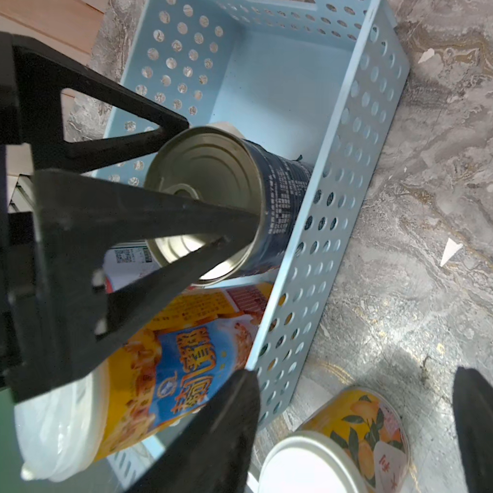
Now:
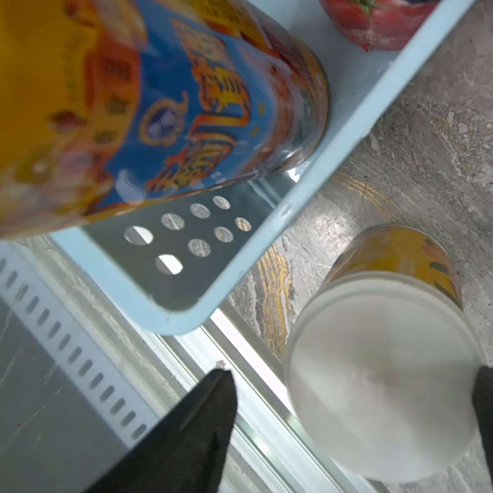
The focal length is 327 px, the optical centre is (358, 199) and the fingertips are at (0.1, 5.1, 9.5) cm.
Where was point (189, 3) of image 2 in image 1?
[189, 318]
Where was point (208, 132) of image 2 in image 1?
[192, 379]
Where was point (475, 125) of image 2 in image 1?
[377, 305]
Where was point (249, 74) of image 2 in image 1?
[219, 337]
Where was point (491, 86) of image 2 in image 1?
[378, 278]
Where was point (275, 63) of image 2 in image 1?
[240, 319]
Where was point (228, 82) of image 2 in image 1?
[201, 352]
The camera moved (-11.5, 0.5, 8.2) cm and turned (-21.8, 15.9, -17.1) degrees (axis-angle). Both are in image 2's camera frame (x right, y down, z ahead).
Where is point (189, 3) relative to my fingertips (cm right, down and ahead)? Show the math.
In image 1: (189, 318)
Lens distortion: small
Corrected for the turn = (189, 318) rotated by (21.8, -15.9, 17.1) degrees = (46, 122)
Shift in x = 46 - 189 = -143 px
Pixels from centre = 46 - 358 = -312 px
Depth = (focal length * move right - pixels from centre * move ahead) / shift = (327 * (-11.5) - (-312) * 8.2) / (-143) = (-3760.5 - (-2558.4)) / (-143) = -1202.1 / (-143) = 8.4 cm
Right of the camera ≈ -4.3 cm
Down from the camera ≈ -4.7 cm
From the fingertips = (right, down, depth) - fingertips = (-4.3, -4.7, 8.4) - (0.1, 5.1, 9.5) = (-4.4, -9.8, -1.1) cm
Between the fingers? no
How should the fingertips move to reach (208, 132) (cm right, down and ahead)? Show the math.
In image 1: (192, 379)
Lens distortion: small
Corrected for the turn = (192, 379) rotated by (21.8, -15.9, 17.1) degrees = (48, 188)
Shift in x = 48 - 208 = -160 px
Pixels from centre = 48 - 358 = -310 px
Depth = (focal length * move right - pixels from centre * move ahead) / shift = (327 * (-11.5) - (-310) * 8.2) / (-160) = (-3760.5 - (-2542)) / (-160) = -1218.5 / (-160) = 7.6 cm
Right of the camera ≈ -3.5 cm
Down from the camera ≈ -1.4 cm
From the fingertips = (right, down, depth) - fingertips = (-3.5, -1.4, 7.6) - (0.1, 5.1, 9.5) = (-3.6, -6.5, -1.9) cm
Between the fingers? no
